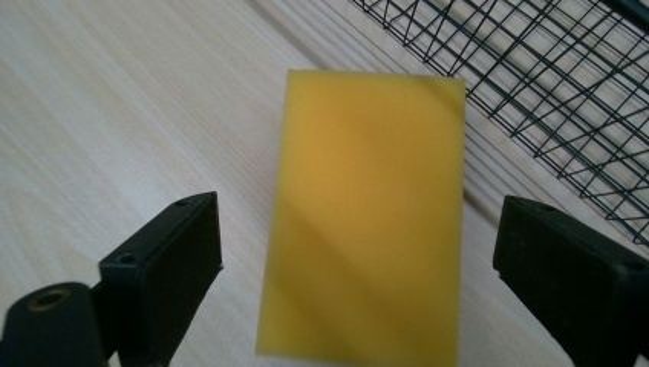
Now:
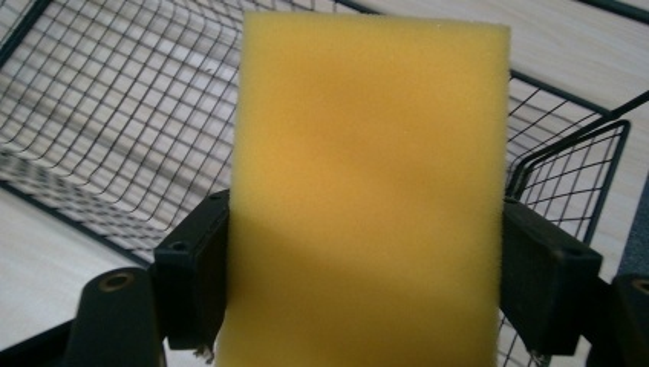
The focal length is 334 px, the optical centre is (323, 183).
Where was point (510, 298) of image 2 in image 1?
on the gripper
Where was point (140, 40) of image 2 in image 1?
out of view
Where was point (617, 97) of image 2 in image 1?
out of view
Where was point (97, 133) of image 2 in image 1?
out of view
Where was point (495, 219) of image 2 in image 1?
moved
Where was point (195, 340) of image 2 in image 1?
on the gripper
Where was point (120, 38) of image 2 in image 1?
out of view
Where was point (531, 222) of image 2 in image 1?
on the gripper
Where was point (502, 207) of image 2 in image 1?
on the gripper
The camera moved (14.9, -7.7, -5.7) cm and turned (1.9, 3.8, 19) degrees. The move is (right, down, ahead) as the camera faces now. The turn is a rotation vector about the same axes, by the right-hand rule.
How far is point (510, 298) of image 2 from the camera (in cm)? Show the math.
Match in image 1: it moves with the camera, so can't triangulate
Depth by eye: about 7.8 cm
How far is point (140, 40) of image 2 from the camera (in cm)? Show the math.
Match in image 1: out of view, so can't triangulate
Depth by eye: about 24.5 cm
